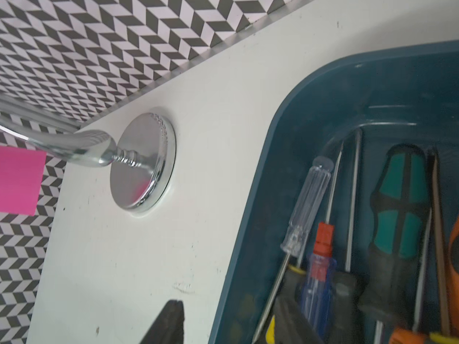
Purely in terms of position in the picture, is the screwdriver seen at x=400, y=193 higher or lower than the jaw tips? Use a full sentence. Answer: The screwdriver seen at x=400, y=193 is higher in the picture.
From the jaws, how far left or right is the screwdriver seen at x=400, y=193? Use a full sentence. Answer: The side-to-side move that centers the gripper on the screwdriver seen at x=400, y=193 is 10.5 cm to the right.
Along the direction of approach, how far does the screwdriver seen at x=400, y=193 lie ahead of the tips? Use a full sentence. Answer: The axial distance from the jaws to the screwdriver seen at x=400, y=193 is 5.9 cm.
